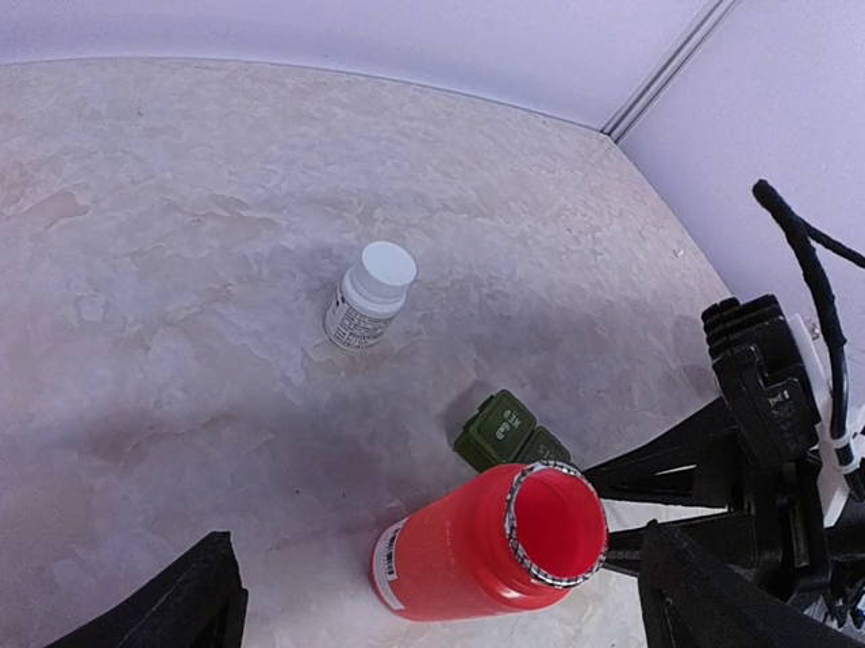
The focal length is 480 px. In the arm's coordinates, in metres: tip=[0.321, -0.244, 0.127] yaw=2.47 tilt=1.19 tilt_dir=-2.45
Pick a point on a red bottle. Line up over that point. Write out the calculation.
Red bottle: pixel (506, 543)
Spot straight below the gripper: (310, 601)
Error right in the picture ≈ 0.031 m
Error up in the picture ≈ 0.011 m
Picture right, in the arm's axes = (cos(yaw), sin(yaw)) = (cos(2.47), sin(2.47)) = (-0.783, 0.622)
Picture up, in the arm's axes = (-sin(yaw), cos(yaw)) = (-0.622, -0.783)
Move = error right × picture right + error up × picture up = 0.031 × (-0.783, 0.622) + 0.011 × (-0.622, -0.783) = (-0.031, 0.011) m
Goal = tip + move = (0.321, -0.244) + (-0.031, 0.011) = (0.290, -0.233) m
Length of the move = √((-0.031)² + 0.011²) = 0.033 m
Lined up before the move (within 0.02 m)? 0.033 ≥ 0.02, so no
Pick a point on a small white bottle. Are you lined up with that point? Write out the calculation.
Small white bottle: pixel (373, 286)
Spot straight below the gripper: (310, 601)
Error right in the picture ≈ 0.001 m
Error up in the picture ≈ 0.136 m
Picture right, in the arm's axes = (cos(yaw), sin(yaw)) = (cos(2.47), sin(2.47)) = (-0.783, 0.622)
Picture up, in the arm's axes = (-sin(yaw), cos(yaw)) = (-0.622, -0.783)
Move = error right × picture right + error up × picture up = 0.001 × (-0.783, 0.622) + 0.136 × (-0.622, -0.783) = (-0.085, -0.106) m
Goal = tip + move = (0.321, -0.244) + (-0.085, -0.106) = (0.236, -0.350) m
Length of the move = √((-0.085)² + (-0.106)²) = 0.136 m
Lined up (within 0.02 m)? 0.136 ≥ 0.02, so no
